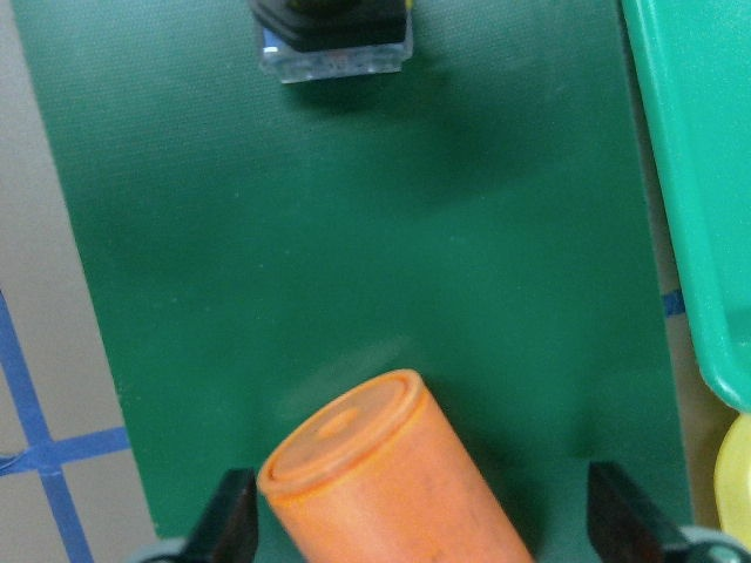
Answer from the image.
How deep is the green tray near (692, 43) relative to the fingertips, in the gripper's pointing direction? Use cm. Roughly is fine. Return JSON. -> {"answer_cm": 6}
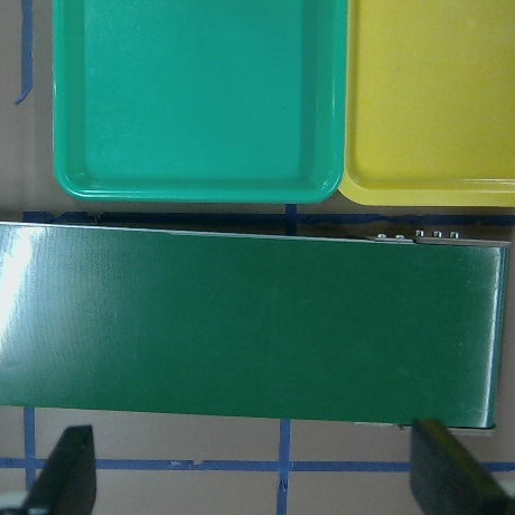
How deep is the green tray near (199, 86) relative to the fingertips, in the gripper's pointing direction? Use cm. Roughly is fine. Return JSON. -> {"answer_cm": 33}
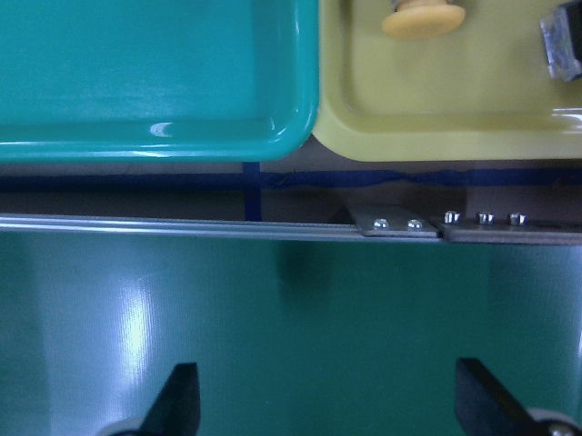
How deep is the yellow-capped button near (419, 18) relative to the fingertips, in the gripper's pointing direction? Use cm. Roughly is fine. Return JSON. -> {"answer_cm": 6}
